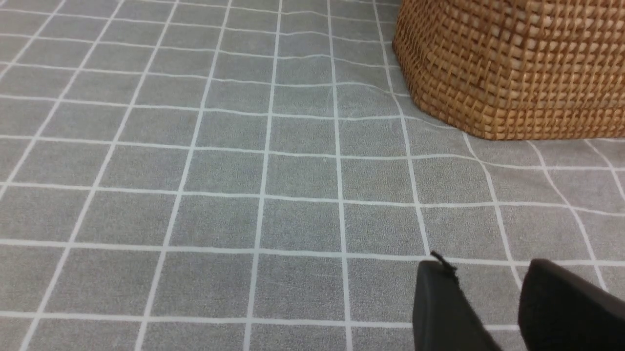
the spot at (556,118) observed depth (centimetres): 31.6
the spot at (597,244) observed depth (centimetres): 26.1
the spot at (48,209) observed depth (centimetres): 24.2
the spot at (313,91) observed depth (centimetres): 34.3
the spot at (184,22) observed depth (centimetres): 39.7
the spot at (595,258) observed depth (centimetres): 25.4
